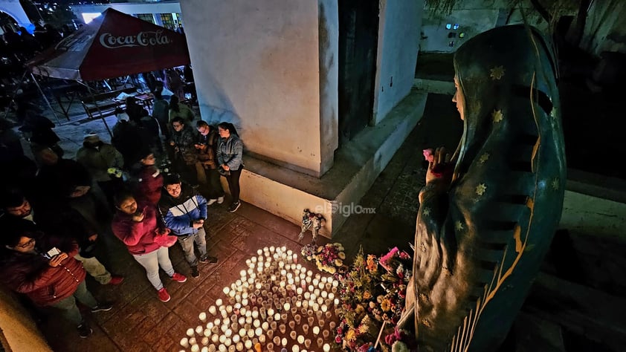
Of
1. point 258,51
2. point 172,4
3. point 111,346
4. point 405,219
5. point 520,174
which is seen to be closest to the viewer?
point 520,174

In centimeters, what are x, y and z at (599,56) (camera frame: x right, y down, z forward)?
(542, -227, 507)

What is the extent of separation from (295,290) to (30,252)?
3.02 meters

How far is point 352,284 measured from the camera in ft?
12.6

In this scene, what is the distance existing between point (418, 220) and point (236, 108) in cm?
406

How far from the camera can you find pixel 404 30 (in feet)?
21.3

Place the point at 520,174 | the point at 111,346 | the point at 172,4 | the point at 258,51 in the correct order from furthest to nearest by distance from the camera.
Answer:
the point at 172,4, the point at 258,51, the point at 111,346, the point at 520,174

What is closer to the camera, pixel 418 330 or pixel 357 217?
pixel 418 330

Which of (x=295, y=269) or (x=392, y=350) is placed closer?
(x=392, y=350)

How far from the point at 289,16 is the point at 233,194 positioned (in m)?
3.27

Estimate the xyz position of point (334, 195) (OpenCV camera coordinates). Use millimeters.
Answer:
(346, 322, 4379)

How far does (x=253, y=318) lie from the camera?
3592 millimetres

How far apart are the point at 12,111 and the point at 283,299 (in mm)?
13775

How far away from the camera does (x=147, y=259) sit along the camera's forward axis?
140 inches

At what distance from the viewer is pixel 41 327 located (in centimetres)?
353

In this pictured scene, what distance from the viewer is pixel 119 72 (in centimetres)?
557

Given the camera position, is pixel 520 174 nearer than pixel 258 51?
Yes

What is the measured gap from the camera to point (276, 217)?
525cm

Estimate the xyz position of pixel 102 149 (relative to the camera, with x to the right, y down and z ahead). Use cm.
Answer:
(-377, -47, 479)

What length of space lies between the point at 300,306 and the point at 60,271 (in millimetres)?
2853

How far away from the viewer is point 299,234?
4.88m

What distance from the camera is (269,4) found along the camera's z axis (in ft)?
12.3

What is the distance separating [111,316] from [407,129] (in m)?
7.61
